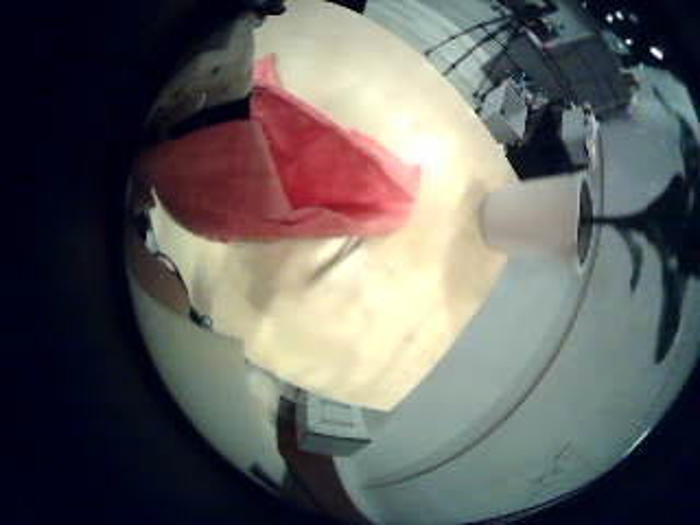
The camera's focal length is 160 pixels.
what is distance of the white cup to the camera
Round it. Roughly 9 inches.
